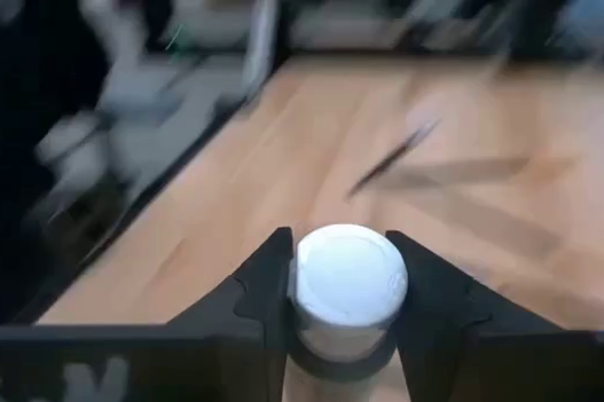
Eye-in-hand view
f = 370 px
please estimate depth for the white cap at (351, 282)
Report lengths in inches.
It's roughly 3 in from the lens.
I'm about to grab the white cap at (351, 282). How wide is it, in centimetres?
Maybe 3 cm.
